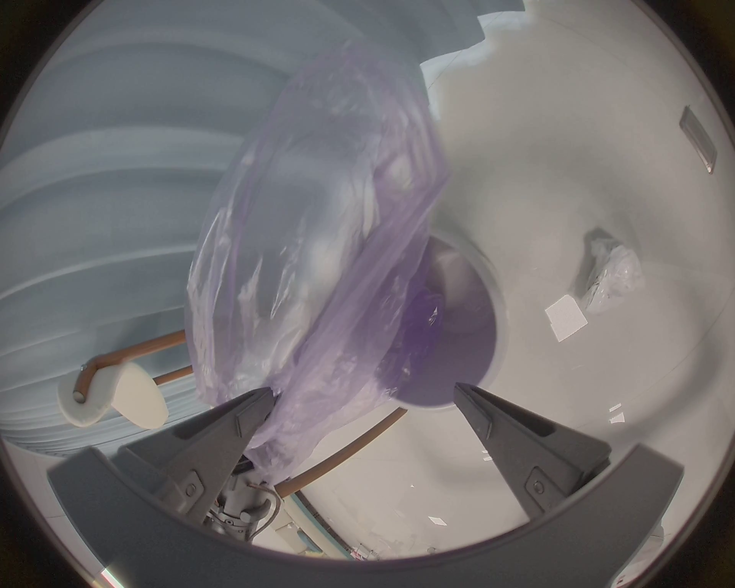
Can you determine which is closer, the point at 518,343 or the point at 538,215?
the point at 538,215

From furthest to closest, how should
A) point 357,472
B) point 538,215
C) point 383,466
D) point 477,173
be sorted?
point 357,472, point 383,466, point 477,173, point 538,215

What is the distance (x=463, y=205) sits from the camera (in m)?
0.350

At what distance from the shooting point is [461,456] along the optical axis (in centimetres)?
44.2

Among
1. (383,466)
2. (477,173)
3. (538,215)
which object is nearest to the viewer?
(538,215)

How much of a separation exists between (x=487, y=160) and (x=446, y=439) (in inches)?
27.43

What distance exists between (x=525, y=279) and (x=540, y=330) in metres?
0.102

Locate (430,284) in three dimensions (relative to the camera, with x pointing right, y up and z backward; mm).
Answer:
(141, 24, -424)

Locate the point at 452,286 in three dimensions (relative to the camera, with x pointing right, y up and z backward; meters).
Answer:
(0.184, 0.019, -0.401)

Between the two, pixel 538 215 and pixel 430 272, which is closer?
pixel 538 215

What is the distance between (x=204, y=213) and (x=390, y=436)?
83.5 centimetres

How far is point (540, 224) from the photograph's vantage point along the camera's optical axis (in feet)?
0.873

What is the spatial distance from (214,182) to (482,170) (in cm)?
51.5

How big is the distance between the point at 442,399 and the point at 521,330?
0.797ft

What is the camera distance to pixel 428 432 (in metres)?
0.507

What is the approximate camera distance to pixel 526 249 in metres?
0.292

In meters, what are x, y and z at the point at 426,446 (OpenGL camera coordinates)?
(0.191, -0.481, -0.520)

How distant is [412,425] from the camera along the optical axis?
545 mm

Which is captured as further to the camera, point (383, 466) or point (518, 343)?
point (383, 466)

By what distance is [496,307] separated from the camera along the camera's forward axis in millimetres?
147

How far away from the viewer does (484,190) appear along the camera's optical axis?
1.040 ft

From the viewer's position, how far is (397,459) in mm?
620

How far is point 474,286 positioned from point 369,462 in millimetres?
894
